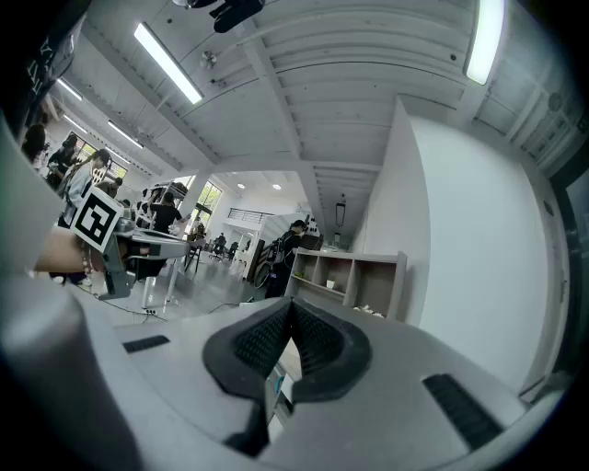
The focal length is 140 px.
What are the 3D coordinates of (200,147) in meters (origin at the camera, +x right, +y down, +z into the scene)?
(-1.843, -1.648, 2.195)

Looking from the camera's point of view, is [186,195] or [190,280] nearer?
[190,280]

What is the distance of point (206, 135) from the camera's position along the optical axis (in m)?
2.051

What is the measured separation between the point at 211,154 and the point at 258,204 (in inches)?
130.25

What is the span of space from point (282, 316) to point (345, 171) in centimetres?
255.9

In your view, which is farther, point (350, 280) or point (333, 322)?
point (350, 280)

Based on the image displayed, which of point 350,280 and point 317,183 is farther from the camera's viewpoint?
point 317,183

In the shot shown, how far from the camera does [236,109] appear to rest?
1486mm

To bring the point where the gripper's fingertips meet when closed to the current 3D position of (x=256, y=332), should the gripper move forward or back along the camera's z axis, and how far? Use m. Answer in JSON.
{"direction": "back", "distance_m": 0.042}

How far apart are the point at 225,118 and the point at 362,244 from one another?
3160 millimetres

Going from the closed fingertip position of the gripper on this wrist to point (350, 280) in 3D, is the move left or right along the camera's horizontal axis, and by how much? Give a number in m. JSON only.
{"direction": "right", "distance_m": 0.328}

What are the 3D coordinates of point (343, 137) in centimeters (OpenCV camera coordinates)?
(67.6, -125.4, 159.7)

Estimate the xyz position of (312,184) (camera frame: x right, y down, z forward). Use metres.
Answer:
(0.377, -0.919, 2.648)

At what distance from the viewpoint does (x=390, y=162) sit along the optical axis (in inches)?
50.18

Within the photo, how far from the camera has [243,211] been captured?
18.559 ft

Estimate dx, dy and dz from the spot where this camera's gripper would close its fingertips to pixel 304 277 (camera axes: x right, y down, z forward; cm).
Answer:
(10.5, 37.1, 111.6)

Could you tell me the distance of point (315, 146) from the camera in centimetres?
190.1

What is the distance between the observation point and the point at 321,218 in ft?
13.802

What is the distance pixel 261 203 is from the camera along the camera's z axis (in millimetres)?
5759

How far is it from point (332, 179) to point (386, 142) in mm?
1214

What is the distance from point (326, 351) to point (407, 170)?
1245mm

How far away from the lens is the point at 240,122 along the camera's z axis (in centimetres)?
172.1

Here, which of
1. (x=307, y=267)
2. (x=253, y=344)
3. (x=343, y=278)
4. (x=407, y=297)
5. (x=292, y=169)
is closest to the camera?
(x=253, y=344)

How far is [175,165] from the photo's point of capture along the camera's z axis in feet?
9.956

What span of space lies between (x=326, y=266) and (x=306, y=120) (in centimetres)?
176.9

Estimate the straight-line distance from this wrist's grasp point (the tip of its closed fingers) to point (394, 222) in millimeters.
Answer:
1256

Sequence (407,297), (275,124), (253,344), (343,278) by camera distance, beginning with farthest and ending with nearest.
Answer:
1. (275,124)
2. (343,278)
3. (407,297)
4. (253,344)
